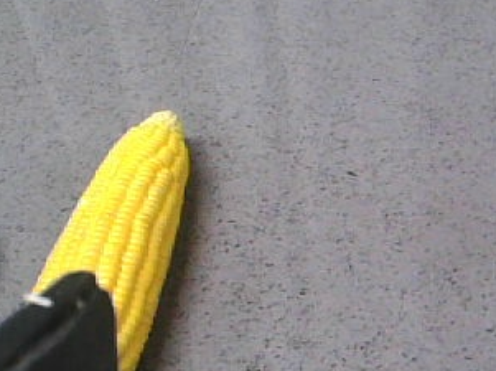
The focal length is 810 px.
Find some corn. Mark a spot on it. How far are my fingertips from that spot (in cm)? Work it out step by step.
Where the fingertips would meet: pixel (375, 324), depth ~ 11.7 cm
Corn: pixel (119, 234), depth ~ 35.5 cm
Forward = object depth - fingertip depth = 35.5 - 11.7 = 23.8 cm
Right of the fingertips ~ -10.5 cm
Down from the fingertips ~ 2.6 cm
Straight-line distance = sqrt(forward**2 + right**2 + down**2) = sqrt(23.8**2 + (-10.5)**2 + 2.6**2) = 26.1 cm
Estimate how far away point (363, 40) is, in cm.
57.1
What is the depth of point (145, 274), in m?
0.350
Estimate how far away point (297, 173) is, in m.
0.454
